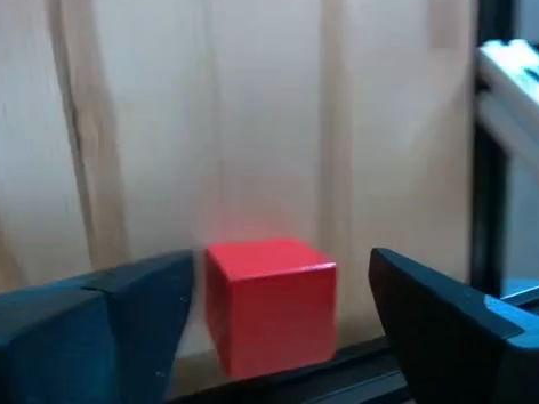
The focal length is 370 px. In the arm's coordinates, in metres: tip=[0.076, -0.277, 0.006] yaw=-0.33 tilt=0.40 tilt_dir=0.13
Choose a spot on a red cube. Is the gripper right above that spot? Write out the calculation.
Red cube: at (271, 301)
Where the gripper would land: (282, 266)
Error right in the image ≈ -0.011 m
Error up in the image ≈ -0.001 m
Image right, in the arm's axes = (cos(yaw), sin(yaw)) = (cos(-0.33), sin(-0.33)) = (0.946, -0.324)
Image up, in the arm's axes = (-sin(yaw), cos(yaw)) = (0.324, 0.946)
Move = error right * image right + error up * image up = -0.011 * (0.946, -0.324) + (-0.001) * (0.324, 0.946) = (-0.011, 0.003) m
Goal = tip + move = (0.076, -0.277) + (-0.011, 0.003) = (0.065, -0.274) m
Length of the move = sqrt((-0.011)^2 + 0.003^2) = 0.011 m
Lined up (within 0.02 m)? 0.011 < 0.02, so yes
